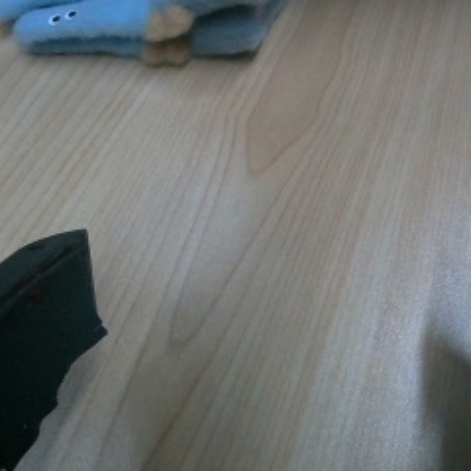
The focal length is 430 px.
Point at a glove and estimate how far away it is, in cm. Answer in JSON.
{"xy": [157, 32], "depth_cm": 15.4}
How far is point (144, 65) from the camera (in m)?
0.172
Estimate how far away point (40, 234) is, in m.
0.131
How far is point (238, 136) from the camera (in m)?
0.148
